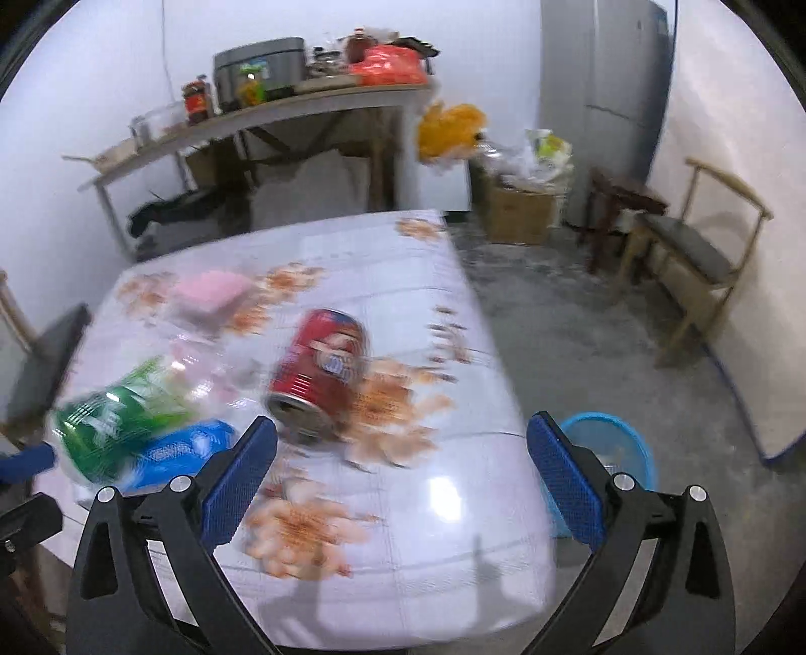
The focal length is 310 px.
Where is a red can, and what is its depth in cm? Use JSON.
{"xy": [319, 376], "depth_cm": 21.4}
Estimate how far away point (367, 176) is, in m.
1.226
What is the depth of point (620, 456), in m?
0.491
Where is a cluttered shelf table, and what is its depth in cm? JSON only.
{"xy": [282, 111], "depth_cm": 56.9}
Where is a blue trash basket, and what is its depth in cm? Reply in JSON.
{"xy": [617, 453], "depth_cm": 49.9}
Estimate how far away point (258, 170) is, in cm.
115.1
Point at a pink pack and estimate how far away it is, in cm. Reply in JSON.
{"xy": [211, 295], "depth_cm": 32.8}
